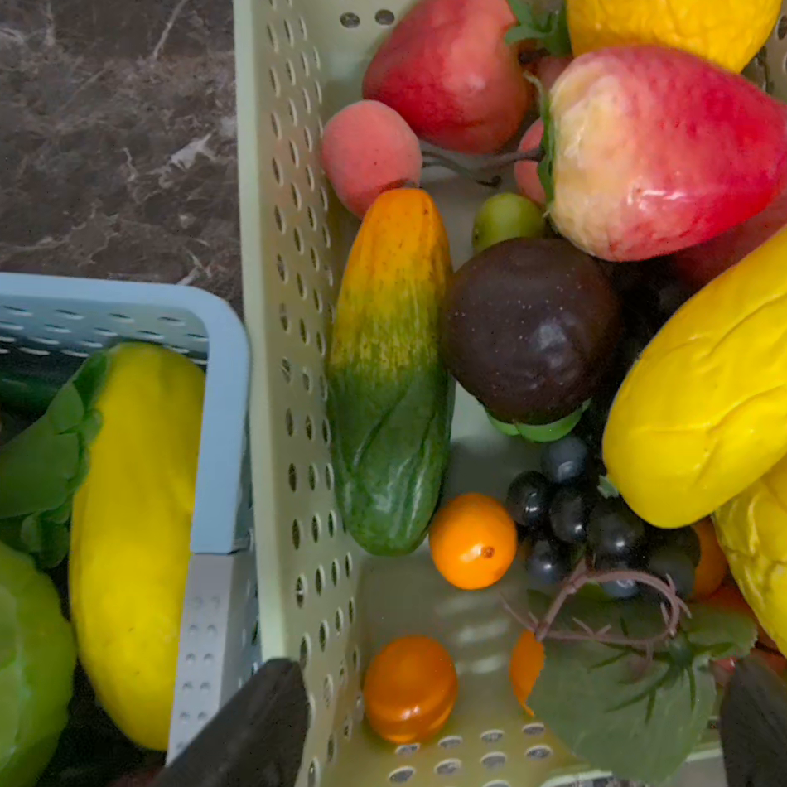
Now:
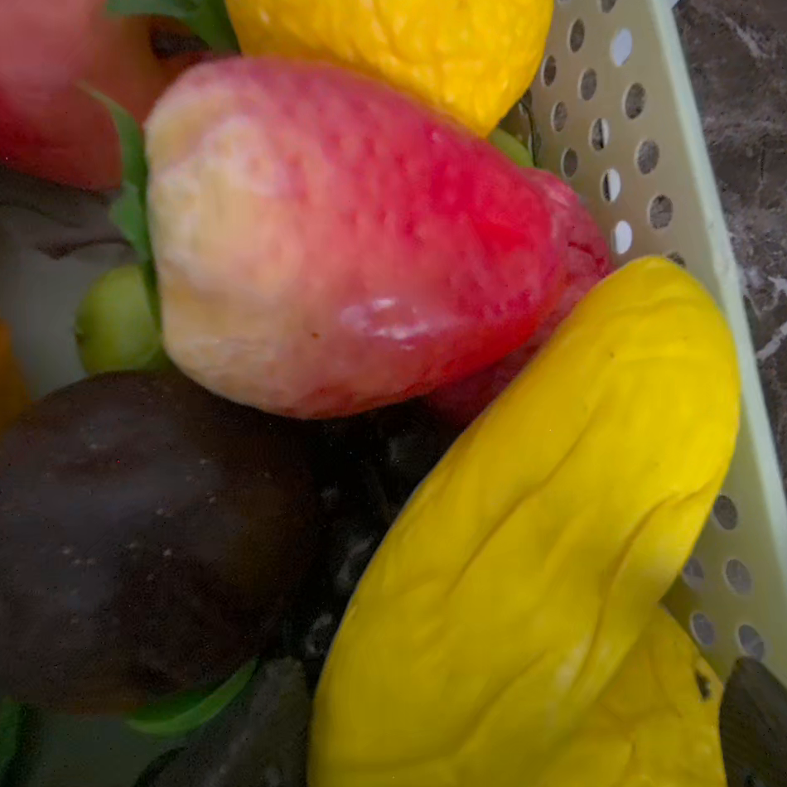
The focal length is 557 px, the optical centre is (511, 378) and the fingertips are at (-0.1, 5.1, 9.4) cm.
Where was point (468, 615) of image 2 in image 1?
[722, 360]
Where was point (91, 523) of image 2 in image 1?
[527, 290]
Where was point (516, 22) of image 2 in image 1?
out of view
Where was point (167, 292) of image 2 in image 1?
[560, 176]
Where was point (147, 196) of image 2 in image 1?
[554, 126]
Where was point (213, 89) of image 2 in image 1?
[592, 64]
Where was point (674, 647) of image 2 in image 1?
out of view
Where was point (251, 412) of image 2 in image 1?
[589, 252]
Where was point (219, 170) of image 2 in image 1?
[597, 103]
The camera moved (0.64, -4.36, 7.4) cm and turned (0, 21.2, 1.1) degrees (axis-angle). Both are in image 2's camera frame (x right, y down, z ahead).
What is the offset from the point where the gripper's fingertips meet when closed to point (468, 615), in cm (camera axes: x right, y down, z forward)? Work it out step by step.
Match in image 1: (722, 360)
Lens distortion: small
With the camera's turn undone = (722, 360) rotated by (0, -21.2, -1.1) degrees = (506, 359)
Shift in y = 359 - 615 = -256 px
Pixels from centre = 359 - 378 = -19 px
Depth = (focal length * move down - pixels from centre * move ahead) / shift = (557 * (-4.36) - (-19) * 7.4) / (-256) = (-2428.52 - (-140.6)) / (-256) = -2287.92 / (-256) = 8.9 cm
Right of the camera: about -0.7 cm
Down from the camera: about 3.6 cm
From the fingertips = (right, down, depth) - fingertips = (-0.7, 3.6, 8.9) - (-0.1, 5.1, 9.4) = (-0.6, -1.5, -0.5) cm
Would closing now pinch that exact spot? maybe
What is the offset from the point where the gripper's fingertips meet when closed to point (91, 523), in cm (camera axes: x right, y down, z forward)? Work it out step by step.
Match in image 1: (527, 290)
Lens distortion: small, but non-square pixels can throw off triangulation
Depth by eye: about 8.6 cm
Right of the camera = (x - centre x) * depth / focal length = (91 - 511) * 8.6 / 557 = -6.5 cm
Down from the camera = (y - centre y) * depth / focal length = (523 - 378) * 8.6 / 557 = 2.2 cm
From the fingertips = (right, down, depth) - fingertips = (-6.5, 2.2, 8.6) - (-0.1, 5.1, 9.4) = (-6.4, -2.9, -0.8) cm
Would closing now pinch that exact spot? no
